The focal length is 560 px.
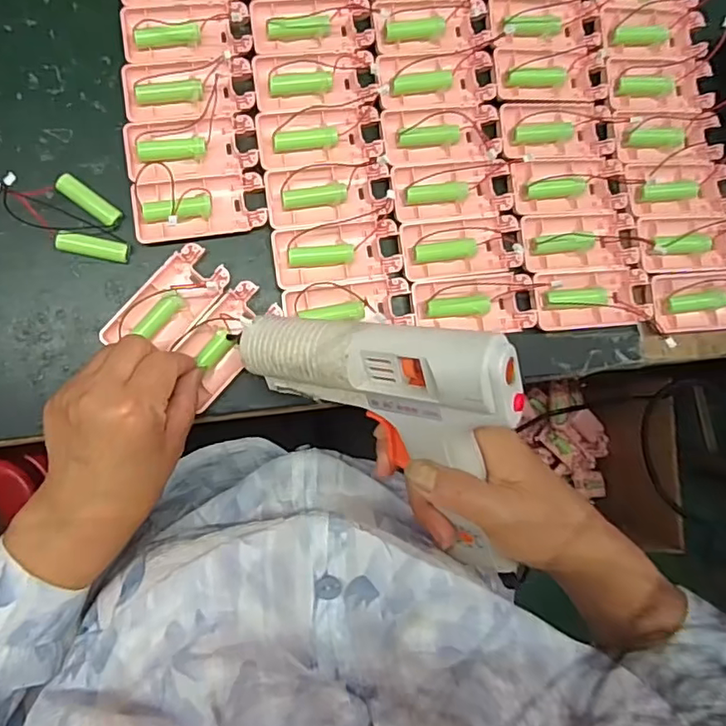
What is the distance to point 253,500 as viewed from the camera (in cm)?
42.7

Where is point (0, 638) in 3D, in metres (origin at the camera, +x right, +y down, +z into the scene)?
(-0.193, 0.144, 0.303)

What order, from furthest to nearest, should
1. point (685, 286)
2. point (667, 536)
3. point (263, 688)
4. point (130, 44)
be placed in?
point (667, 536), point (685, 286), point (130, 44), point (263, 688)

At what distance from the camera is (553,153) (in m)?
0.452

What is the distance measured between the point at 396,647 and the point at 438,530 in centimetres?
7.3

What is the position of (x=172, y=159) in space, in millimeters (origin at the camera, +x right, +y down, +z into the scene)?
(-140, -150, 385)

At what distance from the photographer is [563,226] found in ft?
1.492

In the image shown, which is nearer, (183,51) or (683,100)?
(183,51)

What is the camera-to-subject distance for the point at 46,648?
0.323m

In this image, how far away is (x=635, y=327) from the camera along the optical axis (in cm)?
47.8

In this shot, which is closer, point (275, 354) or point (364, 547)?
point (364, 547)

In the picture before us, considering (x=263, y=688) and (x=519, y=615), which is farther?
(x=519, y=615)

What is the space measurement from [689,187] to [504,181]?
15.1cm

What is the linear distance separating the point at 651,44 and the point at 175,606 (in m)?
0.546

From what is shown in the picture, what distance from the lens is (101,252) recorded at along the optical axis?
376 mm

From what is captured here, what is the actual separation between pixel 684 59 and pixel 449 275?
269 millimetres

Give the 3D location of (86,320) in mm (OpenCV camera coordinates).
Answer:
(-199, -31, 386)

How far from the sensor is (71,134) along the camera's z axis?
0.381 m

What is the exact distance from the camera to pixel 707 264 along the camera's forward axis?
486mm

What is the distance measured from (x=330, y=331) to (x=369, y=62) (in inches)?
9.15

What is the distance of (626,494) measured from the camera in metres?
1.121

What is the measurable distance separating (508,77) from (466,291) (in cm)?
17.8

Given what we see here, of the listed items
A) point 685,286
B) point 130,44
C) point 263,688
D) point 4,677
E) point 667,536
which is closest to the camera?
point 263,688
